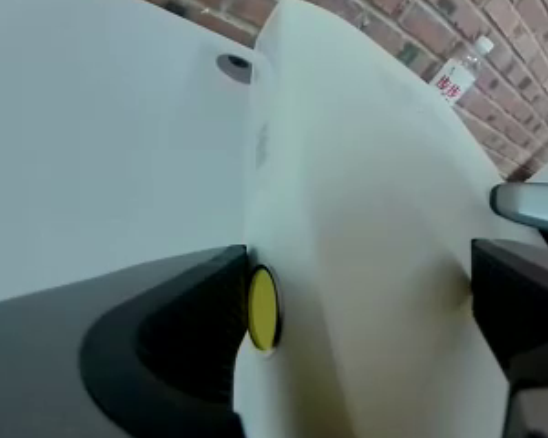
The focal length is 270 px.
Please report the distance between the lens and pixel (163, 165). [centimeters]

Approximately 22.1 centimetres

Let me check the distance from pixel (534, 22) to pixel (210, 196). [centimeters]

Approximately 65.8 centimetres

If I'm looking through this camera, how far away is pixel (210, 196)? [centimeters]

Approximately 22.8 centimetres

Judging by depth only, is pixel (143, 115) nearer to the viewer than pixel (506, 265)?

No

